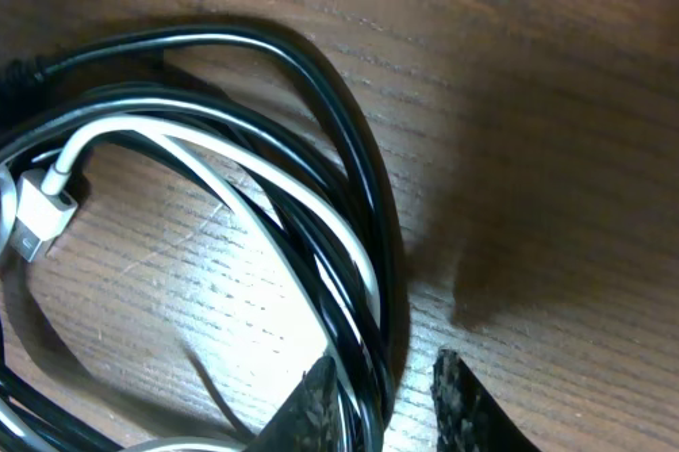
To grasp the wood grain, the jaws have to slide right.
According to the wrist camera, the wood grain sits relative to the claw's center line at 5.6 centimeters up.
For the TCP to aim directly at the plug @ (45, 210), the required in-plane correction is 8.4 centimeters left and 3.2 centimeters up.
Relative to the camera, the plug @ (45, 210) sits at a depth of 11.1 centimeters.
Relative to the camera, the wood grain sits at a depth of 9.0 centimeters.
